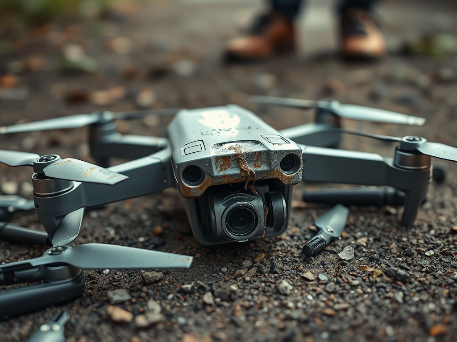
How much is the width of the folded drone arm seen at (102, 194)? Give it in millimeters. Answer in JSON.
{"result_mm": 27}

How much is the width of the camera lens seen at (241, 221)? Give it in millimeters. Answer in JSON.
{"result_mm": 24}

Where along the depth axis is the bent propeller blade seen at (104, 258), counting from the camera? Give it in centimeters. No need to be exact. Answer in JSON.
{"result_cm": 46}

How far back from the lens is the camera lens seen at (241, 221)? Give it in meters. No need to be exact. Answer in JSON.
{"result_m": 0.49}

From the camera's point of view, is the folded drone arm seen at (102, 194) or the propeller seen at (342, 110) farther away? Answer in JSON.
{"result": "propeller"}

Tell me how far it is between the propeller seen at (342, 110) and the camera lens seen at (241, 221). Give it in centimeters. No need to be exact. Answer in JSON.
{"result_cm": 20}

